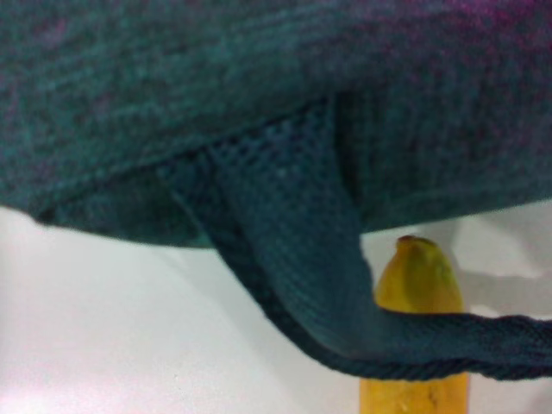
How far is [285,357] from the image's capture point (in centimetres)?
20.3

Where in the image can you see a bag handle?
(345, 320)

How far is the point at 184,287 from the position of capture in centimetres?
21.0

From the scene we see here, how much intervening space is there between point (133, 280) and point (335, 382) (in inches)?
3.51

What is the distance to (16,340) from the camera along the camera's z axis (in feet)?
0.693

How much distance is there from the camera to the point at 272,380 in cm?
20.2

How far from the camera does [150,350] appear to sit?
8.17 inches

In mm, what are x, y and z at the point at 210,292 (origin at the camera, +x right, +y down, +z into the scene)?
(-28, 33, 209)

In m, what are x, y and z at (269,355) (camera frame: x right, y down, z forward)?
(-0.005, 0.057, 0.204)

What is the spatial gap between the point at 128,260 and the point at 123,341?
32mm

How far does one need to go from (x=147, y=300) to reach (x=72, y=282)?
1.26 inches

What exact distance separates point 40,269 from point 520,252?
190 millimetres

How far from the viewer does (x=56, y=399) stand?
206 mm

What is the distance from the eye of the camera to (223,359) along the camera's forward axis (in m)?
0.205

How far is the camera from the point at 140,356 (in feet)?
0.680
